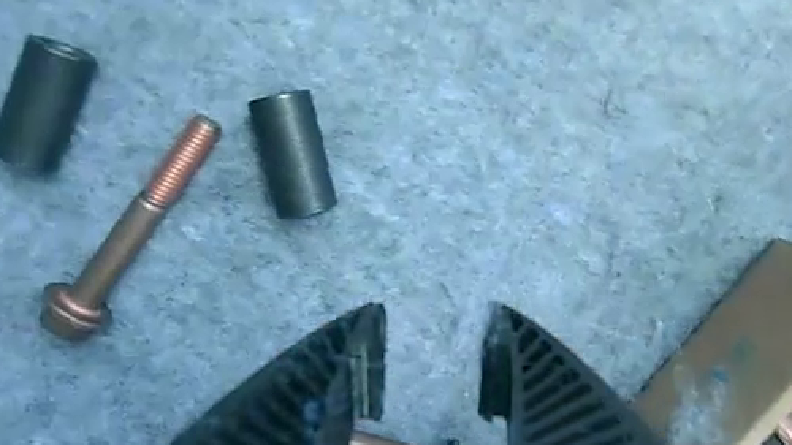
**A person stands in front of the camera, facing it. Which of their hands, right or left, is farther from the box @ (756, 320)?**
Right

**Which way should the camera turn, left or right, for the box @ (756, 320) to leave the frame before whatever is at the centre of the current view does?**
Left

